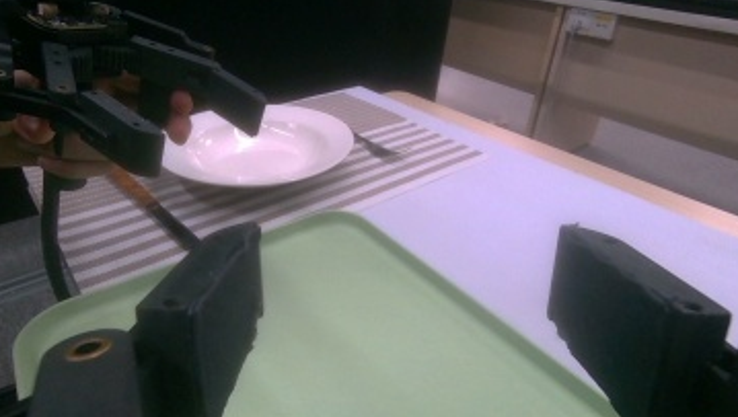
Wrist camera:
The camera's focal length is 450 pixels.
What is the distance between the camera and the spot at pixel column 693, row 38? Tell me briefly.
Roughly 133.3 centimetres from the viewpoint.
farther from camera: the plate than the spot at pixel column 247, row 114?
Yes.
